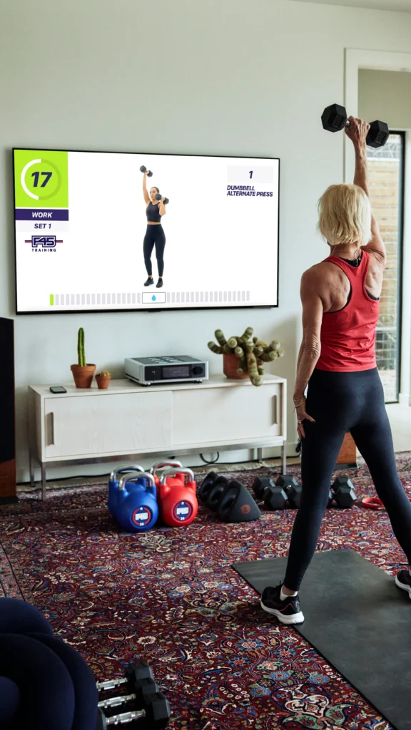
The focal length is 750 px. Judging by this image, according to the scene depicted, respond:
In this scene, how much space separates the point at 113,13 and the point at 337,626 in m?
3.50

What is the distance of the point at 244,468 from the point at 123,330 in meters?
1.15

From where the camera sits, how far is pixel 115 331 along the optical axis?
444 cm

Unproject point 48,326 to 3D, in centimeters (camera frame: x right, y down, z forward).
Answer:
(-90, -22, 427)

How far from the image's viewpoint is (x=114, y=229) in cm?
433

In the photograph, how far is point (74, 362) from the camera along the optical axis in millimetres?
4355

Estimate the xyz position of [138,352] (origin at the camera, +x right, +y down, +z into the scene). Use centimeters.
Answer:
(-40, -8, 451)

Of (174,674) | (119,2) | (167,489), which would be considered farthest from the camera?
(119,2)

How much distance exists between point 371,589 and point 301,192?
2.78 metres

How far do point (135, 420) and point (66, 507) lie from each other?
1.94 ft

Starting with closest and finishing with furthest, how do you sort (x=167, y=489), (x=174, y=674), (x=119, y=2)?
(x=174, y=674) < (x=167, y=489) < (x=119, y=2)

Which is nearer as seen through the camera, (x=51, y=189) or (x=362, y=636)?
(x=362, y=636)

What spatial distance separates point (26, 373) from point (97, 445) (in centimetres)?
63

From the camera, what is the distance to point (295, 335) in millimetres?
4875

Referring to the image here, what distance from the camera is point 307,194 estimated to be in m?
4.81

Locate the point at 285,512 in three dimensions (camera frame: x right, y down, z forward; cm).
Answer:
(41, 76, 383)

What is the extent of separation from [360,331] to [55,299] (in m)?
2.25

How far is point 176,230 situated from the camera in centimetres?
446

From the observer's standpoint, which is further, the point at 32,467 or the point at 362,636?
the point at 32,467

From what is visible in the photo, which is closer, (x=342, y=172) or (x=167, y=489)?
(x=167, y=489)

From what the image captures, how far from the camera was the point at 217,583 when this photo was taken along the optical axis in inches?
115

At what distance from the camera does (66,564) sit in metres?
3.14

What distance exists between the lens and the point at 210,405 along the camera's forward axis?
14.0 feet
